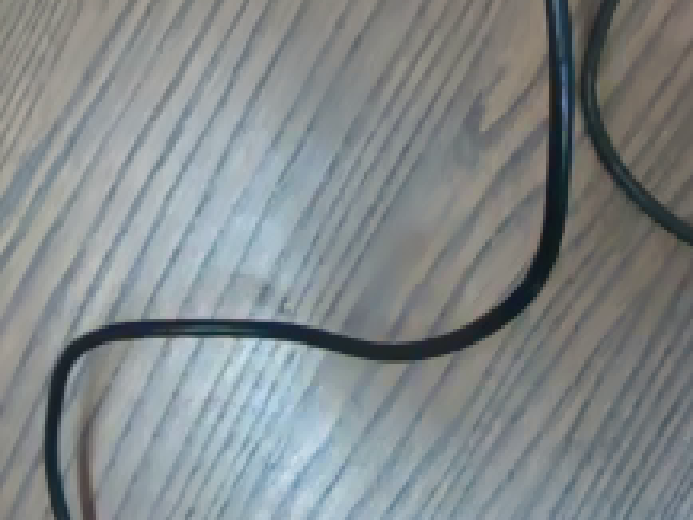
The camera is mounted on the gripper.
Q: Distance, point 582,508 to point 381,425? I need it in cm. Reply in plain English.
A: From point 582,508 to point 381,425 it is 6.4 centimeters.
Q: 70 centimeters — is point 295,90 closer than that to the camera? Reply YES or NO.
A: YES
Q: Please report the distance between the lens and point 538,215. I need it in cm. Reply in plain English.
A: From the viewpoint of this photo, point 538,215 is 32.0 centimeters away.
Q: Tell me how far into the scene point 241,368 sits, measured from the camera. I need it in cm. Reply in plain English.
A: The image puts point 241,368 at a depth of 32.9 centimeters.
